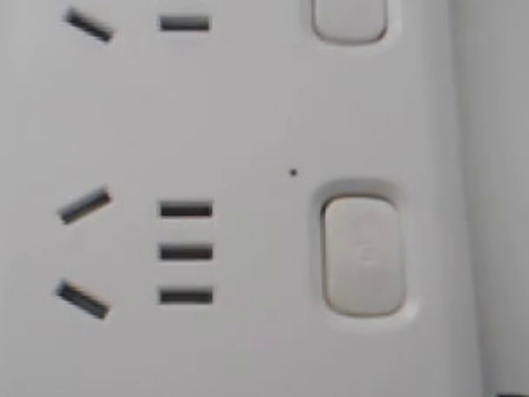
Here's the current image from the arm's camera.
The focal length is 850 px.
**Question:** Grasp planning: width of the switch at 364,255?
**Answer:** 1.1 cm

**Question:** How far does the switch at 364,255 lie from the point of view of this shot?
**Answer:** 11.4 cm

